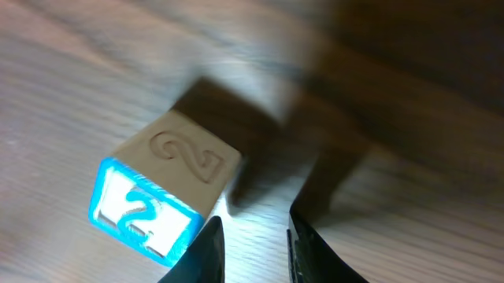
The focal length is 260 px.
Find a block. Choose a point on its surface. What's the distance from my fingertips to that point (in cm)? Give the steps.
Where the fingertips would meet: pixel (248, 234), depth ≈ 9.5 cm
Block: pixel (165, 174), depth ≈ 7.0 cm
Forward = object depth − fingertip depth = 7.0 − 9.5 = -2.5 cm
Right of the fingertips ≈ -2.3 cm
Down from the fingertips ≈ -2.6 cm
Straight-line distance = √(forward² + right² + down²) = √((-2.5)² + (-2.3)² + (-2.6)²) = 4.3 cm
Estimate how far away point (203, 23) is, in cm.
6.9
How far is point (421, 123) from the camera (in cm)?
6.7
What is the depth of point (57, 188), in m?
0.124
